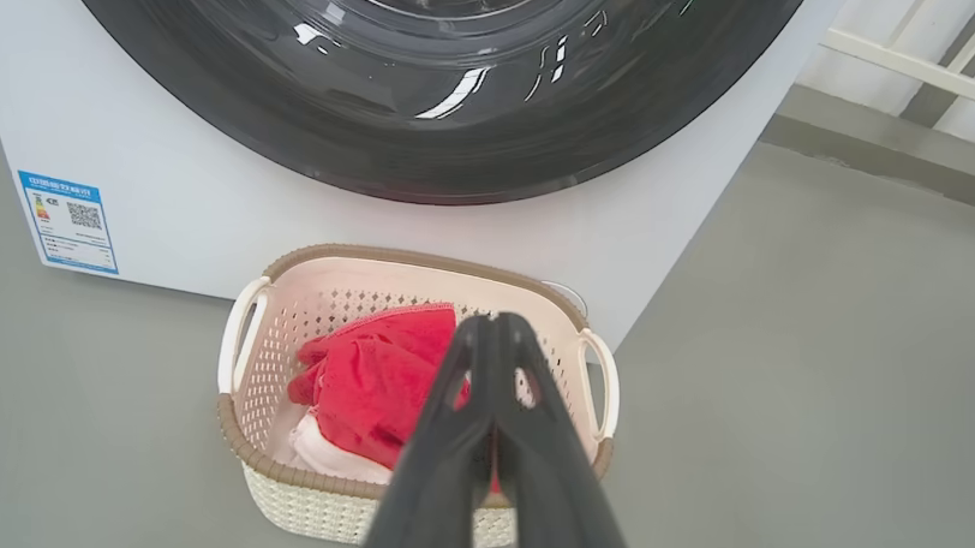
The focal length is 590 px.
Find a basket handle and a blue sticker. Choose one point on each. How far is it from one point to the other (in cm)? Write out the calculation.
Basket handle: pixel (591, 340), depth ≈ 50.0 cm
Blue sticker: pixel (67, 216), depth ≈ 50.2 cm
Offset across the image ≈ 46.9 cm
Depth offset = 50.2 − 50.0 = 0.2 cm
Straight-line distance = √(offset across the image² + depth offset²) = √(46.9² + 0.2²) = 46.9 cm
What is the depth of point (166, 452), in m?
0.47
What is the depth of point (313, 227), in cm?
51.4
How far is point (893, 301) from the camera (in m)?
0.94
